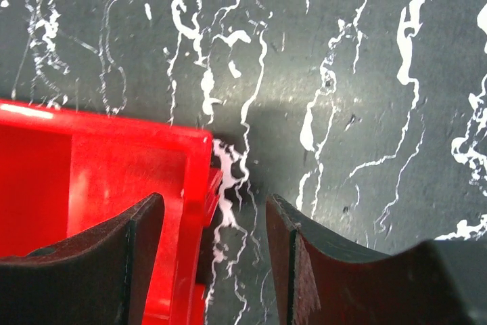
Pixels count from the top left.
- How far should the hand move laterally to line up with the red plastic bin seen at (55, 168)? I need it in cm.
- 10.2 cm left to line up with the red plastic bin seen at (55, 168).
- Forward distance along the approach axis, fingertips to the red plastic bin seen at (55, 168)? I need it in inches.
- Something like 1.5 in.
